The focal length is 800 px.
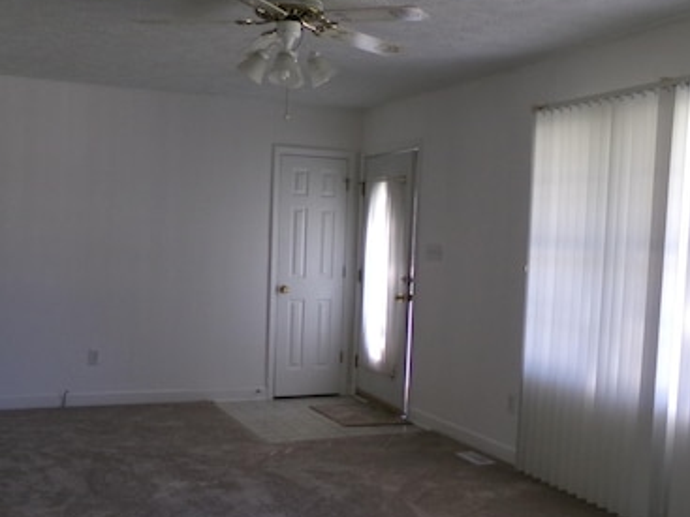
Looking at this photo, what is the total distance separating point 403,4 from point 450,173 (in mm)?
2072

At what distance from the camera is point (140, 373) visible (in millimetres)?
6676

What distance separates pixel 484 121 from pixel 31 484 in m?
3.67

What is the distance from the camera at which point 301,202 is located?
7153mm

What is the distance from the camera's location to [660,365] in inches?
155

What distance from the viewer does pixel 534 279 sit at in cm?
492

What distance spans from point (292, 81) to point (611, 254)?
1915mm

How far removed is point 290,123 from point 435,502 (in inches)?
152

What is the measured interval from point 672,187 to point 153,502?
3.10 metres

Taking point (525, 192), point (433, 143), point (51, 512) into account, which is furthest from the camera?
point (433, 143)

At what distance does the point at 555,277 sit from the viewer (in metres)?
4.72

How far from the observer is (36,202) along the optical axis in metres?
6.36

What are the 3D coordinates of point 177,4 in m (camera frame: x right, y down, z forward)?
(-0.83, -1.26, 4.09)

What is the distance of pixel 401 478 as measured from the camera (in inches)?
187

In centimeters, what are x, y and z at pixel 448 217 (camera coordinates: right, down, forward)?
(77, -30, 596)

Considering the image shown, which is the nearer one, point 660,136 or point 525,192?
point 660,136

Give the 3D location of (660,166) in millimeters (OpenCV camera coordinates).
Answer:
(1576, -457, 4008)

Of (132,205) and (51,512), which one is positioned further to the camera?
(132,205)

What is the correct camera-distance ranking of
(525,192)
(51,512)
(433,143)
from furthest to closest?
1. (433,143)
2. (525,192)
3. (51,512)

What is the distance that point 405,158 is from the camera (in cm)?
660

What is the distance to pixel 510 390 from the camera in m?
5.19

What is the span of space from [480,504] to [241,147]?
3.84 metres
